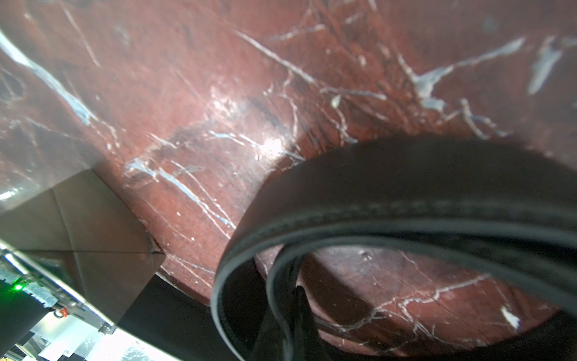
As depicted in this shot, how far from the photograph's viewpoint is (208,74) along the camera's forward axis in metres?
0.064

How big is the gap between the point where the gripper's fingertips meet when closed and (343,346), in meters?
0.086

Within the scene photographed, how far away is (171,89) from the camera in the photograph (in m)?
0.070

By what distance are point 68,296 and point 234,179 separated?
9.5 cm

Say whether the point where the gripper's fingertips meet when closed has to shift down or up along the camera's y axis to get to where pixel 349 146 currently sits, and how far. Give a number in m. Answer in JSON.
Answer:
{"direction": "up", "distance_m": 0.061}

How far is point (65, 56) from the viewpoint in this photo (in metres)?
0.073

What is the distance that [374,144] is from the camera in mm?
61

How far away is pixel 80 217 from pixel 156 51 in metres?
0.086

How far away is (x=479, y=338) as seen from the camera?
0.102m

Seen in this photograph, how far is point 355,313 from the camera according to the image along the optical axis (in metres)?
0.118

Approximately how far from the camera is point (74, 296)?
93 millimetres

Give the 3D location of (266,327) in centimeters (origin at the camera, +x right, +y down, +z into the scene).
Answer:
(-0.8, 4.8, 7.0)

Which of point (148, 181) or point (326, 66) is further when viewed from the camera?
point (148, 181)

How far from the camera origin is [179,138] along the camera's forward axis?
8.1cm

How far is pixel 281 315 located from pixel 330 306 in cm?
5.8

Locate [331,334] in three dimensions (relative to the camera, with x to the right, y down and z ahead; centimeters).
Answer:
(2.9, 10.0, 13.9)

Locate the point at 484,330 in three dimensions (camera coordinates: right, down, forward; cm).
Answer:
(9.5, 6.8, 9.8)

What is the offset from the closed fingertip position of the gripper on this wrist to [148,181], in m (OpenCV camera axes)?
(-0.069, -0.050, 0.004)

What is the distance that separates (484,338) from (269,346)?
0.374ft

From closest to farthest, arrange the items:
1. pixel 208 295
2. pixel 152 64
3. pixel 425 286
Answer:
pixel 152 64 → pixel 425 286 → pixel 208 295

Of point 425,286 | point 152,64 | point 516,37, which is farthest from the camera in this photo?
point 425,286

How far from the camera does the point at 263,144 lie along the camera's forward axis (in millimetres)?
73

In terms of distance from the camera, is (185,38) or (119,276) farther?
(119,276)

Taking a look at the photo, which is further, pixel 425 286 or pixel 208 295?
pixel 208 295

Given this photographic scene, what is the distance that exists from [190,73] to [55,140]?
3.62 inches

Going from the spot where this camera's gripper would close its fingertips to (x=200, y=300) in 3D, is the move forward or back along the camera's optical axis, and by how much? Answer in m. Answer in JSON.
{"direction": "forward", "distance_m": 0.067}

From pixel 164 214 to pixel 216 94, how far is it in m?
0.076
